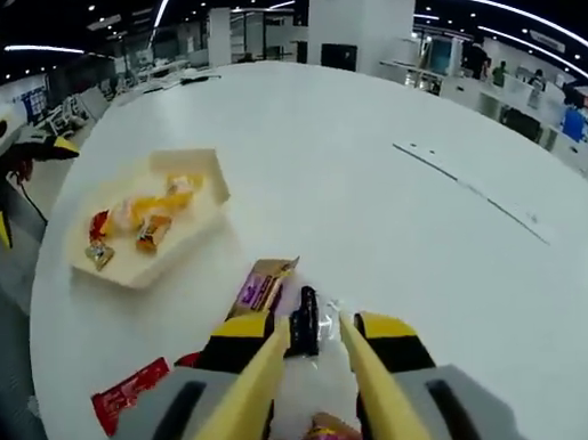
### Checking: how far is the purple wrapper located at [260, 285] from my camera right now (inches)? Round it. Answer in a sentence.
The purple wrapper located at [260, 285] sits 6 inches from the camera.

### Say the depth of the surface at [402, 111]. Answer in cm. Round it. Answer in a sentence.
Seen from the camera, the surface at [402, 111] lies at a depth of 52 centimeters.

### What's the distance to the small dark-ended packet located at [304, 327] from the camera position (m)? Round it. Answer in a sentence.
Along the camera's viewing axis, the small dark-ended packet located at [304, 327] is 0.14 meters out.

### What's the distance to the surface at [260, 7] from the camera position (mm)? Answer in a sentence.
The camera is separated from the surface at [260, 7] by 4408 millimeters.

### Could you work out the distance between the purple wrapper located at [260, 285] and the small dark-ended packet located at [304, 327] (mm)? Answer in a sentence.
The straight-line distance between the purple wrapper located at [260, 285] and the small dark-ended packet located at [304, 327] is 41 millimeters.

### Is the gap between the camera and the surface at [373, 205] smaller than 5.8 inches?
no

